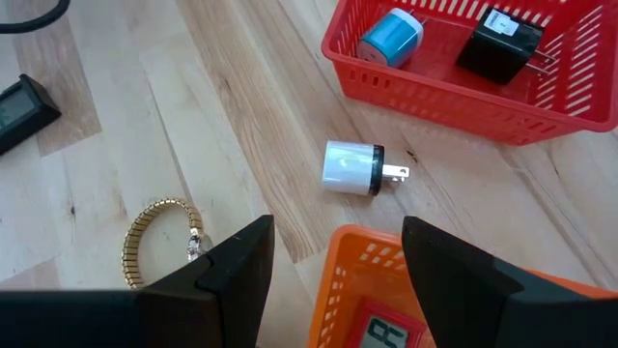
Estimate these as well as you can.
In the gripper's camera frame: up or down to point at the orange basket at 365,270? Tell me briefly.
The answer is down.
What is the forward (approach-axis) distance from the jaw tips to the orange basket at 365,270? Tell me briefly.
Close to 60 mm.
How much do the fingers need to go left or right to get in line with the white charger at 354,173? Tell me briefly.
Approximately 16 mm right.
The gripper must shift which way to line up with the orange basket at 365,270, left or right? Tell me briefly.
Going by the photo, right.
